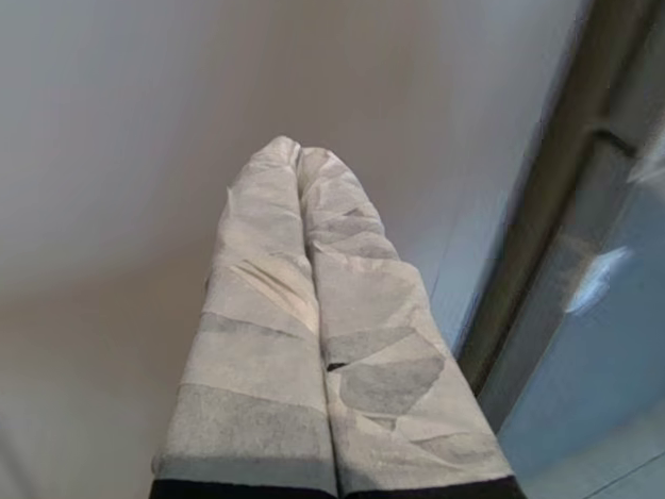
> Say the depth of the spot at (533, 469).
I'd say 126.6 centimetres.
> Could you tell me how far apart the spot at (638, 189) and the spot at (469, 120) really are?
It's about 17.5 centimetres.
> If you measured straight from the spot at (33, 206) to the spot at (533, 469) with a ruler, what would you get?
107.4 centimetres
> Find the distance between the spot at (33, 206) and the camera.
Somewhere near 41.4 centimetres.
> Camera-to-spot at (638, 189) range?
The spot at (638, 189) sits about 66.0 centimetres away.
> Does the gap between the lens and the spot at (469, 120) exceed 30 centimetres?
Yep
> Can you tell how far the spot at (89, 234) is from the camera?
About 45.7 centimetres.
> I'd like the distance from the camera to the spot at (659, 288).
I'd say 89.2 centimetres.
